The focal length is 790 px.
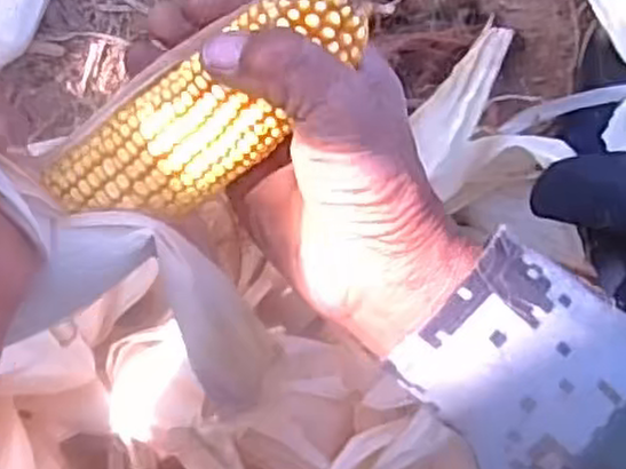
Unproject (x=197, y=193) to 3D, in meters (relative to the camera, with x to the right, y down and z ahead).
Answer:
(-0.049, -0.017, 0.329)

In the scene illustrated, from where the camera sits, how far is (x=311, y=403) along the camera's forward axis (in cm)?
59.1

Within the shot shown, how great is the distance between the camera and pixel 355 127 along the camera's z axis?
0.944ft

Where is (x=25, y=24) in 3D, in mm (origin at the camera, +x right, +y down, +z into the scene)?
(-294, -214, 761)

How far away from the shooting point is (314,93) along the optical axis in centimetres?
28.5

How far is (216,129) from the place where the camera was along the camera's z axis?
1.029 feet

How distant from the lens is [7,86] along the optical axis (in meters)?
0.784

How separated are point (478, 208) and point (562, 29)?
22.4 cm

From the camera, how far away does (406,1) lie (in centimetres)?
81.3

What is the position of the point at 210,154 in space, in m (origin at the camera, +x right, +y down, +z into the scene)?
(-0.042, -0.033, 0.318)

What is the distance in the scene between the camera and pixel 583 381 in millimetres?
304

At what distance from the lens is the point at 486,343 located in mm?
305

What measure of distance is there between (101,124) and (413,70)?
0.504 metres

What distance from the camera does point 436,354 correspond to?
1.022 ft

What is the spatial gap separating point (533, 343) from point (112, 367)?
16.35 inches
